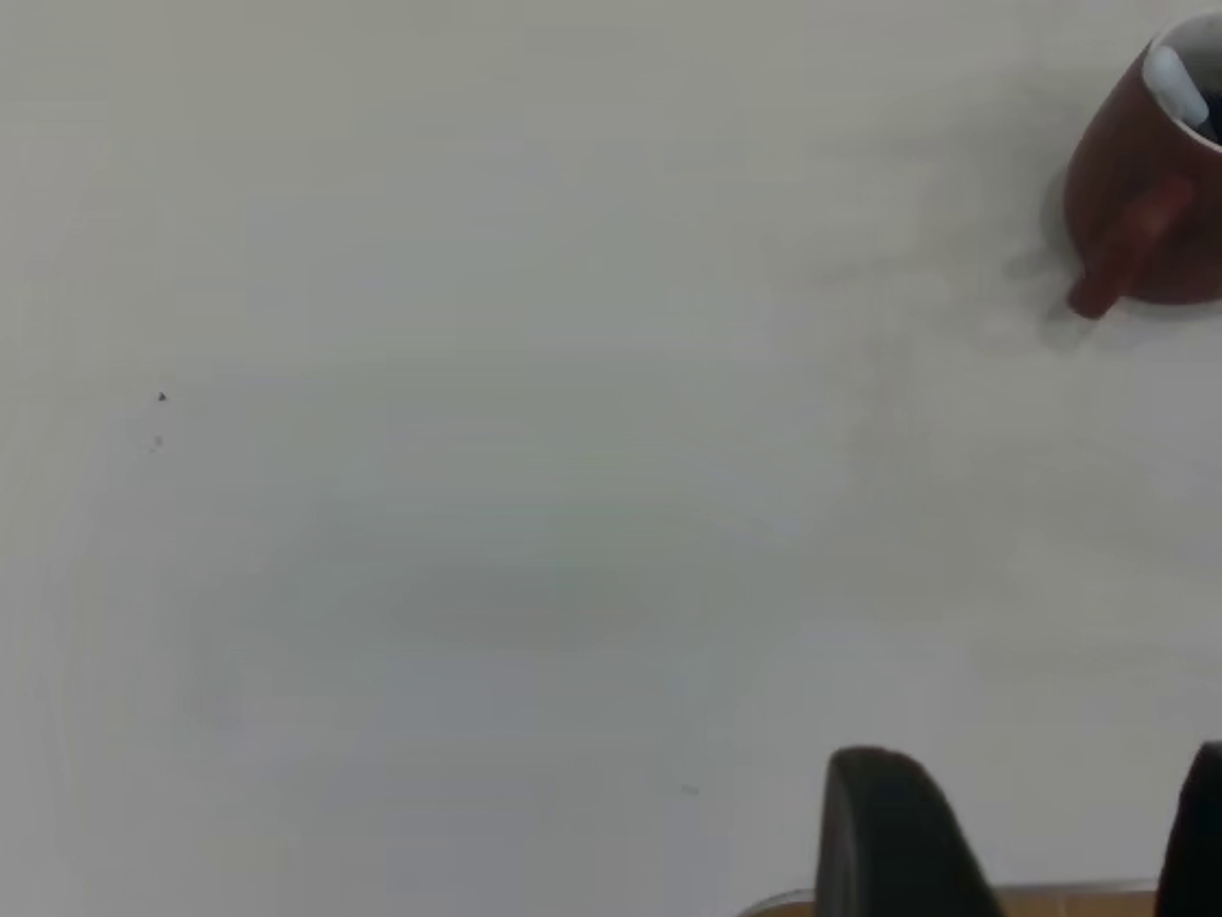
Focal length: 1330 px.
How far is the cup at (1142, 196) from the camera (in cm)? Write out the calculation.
Real size: about 10.3 cm
Endpoints: (1142, 53), (1142, 301)
Size in pixels = 301 - 53 = 248 px
Depth = focal length * real size / size in pixels = 1330 * 10.3 / 248 = 55.2 cm
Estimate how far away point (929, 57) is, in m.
0.628
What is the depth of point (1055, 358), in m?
0.559
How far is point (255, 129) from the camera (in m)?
0.610
